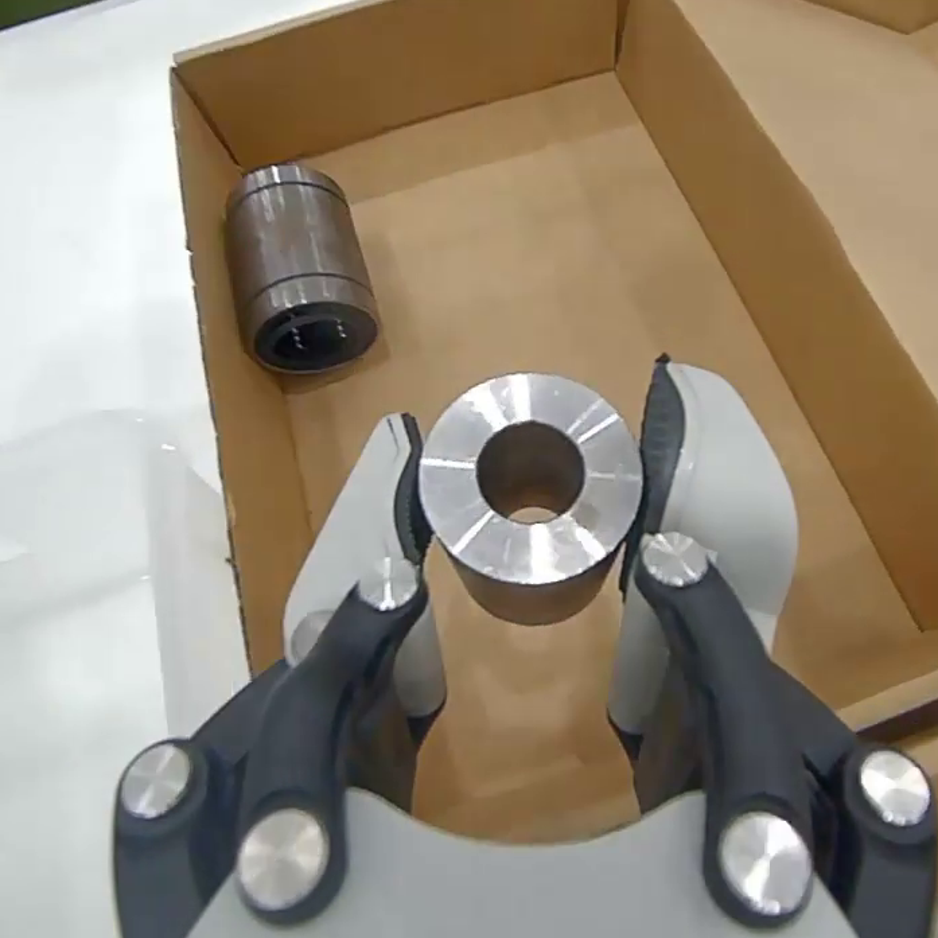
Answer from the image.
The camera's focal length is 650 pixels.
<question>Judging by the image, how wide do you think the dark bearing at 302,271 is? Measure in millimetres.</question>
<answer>50 millimetres.</answer>
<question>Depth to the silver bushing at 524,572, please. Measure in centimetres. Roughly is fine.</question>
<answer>10 centimetres.</answer>
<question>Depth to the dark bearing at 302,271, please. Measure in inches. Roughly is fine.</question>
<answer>9 inches.</answer>
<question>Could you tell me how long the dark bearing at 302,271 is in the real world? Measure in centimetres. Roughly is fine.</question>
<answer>8 centimetres.</answer>
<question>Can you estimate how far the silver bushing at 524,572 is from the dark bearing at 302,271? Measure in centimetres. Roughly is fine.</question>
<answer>18 centimetres.</answer>
